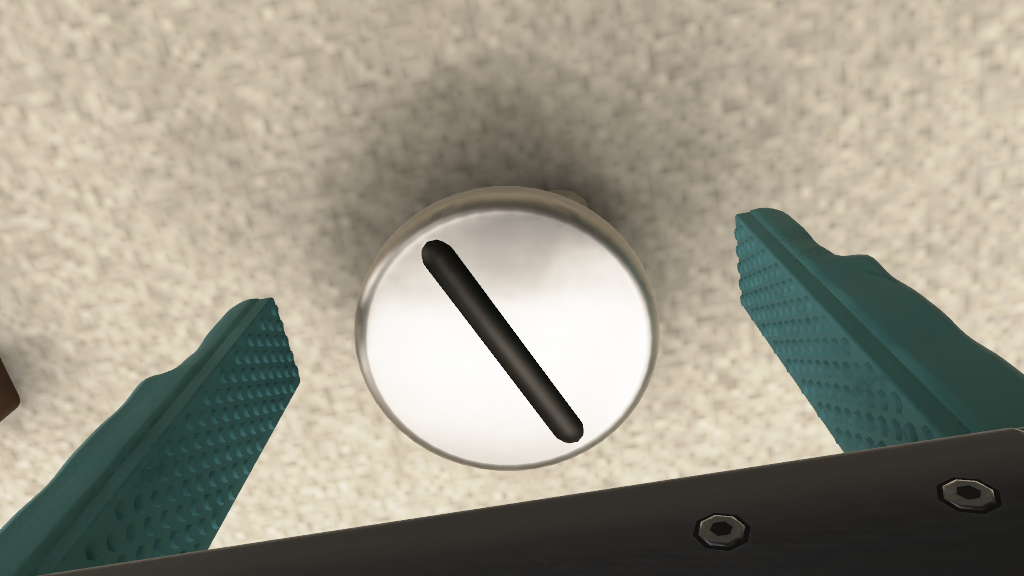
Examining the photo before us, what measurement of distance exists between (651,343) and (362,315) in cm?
7.1

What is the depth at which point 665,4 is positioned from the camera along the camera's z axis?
195 mm

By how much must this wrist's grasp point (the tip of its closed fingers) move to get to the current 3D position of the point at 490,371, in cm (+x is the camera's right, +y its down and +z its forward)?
(-0.4, 1.8, 0.4)

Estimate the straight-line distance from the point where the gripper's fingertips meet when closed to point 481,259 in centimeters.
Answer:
1.3

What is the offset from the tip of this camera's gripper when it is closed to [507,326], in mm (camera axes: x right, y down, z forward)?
(0, 6, -1)

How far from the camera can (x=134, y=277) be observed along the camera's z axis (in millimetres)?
225

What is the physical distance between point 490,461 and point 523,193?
71 millimetres

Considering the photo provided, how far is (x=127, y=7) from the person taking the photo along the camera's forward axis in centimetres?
19.7

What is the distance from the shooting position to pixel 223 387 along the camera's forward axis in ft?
0.50

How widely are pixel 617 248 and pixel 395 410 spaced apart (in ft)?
0.23

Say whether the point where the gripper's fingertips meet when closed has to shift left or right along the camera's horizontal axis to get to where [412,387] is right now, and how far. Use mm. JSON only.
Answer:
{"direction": "left", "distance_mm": 24}

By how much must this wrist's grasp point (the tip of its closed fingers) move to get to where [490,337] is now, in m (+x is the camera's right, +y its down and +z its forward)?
(-0.004, 0.009, -0.001)

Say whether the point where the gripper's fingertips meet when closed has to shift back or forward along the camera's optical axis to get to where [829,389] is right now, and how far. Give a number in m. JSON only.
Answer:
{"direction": "back", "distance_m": 0.058}

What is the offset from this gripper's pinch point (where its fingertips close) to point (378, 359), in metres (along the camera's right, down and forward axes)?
(-0.032, 0.014, 0.003)

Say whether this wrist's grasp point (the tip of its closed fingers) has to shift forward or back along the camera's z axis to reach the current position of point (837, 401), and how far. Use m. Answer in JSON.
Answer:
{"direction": "back", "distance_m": 0.060}

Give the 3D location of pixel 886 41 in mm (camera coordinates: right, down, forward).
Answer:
(97, -64, 198)

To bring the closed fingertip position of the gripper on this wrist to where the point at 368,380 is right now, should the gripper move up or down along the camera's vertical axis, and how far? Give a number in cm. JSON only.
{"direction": "down", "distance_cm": 2.0}

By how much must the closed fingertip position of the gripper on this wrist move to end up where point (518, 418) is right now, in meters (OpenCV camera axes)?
(0.003, 0.030, 0.009)

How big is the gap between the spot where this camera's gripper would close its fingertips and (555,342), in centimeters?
1.5

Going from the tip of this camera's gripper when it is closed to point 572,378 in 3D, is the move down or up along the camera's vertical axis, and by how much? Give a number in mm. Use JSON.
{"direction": "down", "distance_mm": 19}
